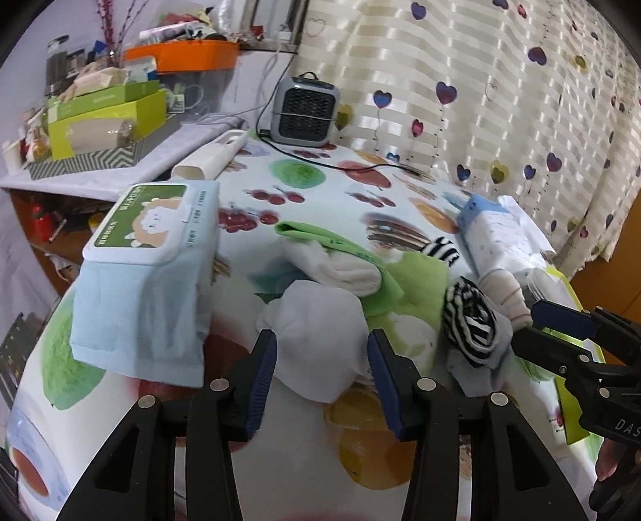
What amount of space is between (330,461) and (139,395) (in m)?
0.122

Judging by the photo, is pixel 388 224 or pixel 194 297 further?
pixel 388 224

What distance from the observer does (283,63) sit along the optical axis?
49.2 cm

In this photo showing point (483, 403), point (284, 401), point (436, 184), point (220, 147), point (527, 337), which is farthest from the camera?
point (436, 184)

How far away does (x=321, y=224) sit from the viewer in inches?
10.73

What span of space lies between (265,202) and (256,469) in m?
0.258

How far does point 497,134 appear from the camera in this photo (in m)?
0.521

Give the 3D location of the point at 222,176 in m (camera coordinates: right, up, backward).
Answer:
(-0.131, 0.114, -0.308)

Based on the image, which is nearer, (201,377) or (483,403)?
(483,403)

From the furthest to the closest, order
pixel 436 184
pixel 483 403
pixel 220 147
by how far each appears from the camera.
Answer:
1. pixel 436 184
2. pixel 220 147
3. pixel 483 403

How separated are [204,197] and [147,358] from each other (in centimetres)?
11.9

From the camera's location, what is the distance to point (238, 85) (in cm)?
55.6

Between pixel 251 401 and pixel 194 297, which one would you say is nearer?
pixel 251 401

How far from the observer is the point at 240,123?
56.5 cm

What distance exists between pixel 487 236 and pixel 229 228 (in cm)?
29.5

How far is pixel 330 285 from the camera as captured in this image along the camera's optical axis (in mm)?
136

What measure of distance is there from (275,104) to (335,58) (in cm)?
22.0

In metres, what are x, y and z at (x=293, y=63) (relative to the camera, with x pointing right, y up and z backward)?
(-0.061, 0.458, -0.456)

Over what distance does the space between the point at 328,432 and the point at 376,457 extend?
0.116 feet

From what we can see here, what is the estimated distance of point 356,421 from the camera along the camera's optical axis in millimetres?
133

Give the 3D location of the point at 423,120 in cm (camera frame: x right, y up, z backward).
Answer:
(26.5, 36.6, -54.7)

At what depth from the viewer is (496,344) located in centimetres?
13.6

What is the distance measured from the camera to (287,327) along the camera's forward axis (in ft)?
0.420
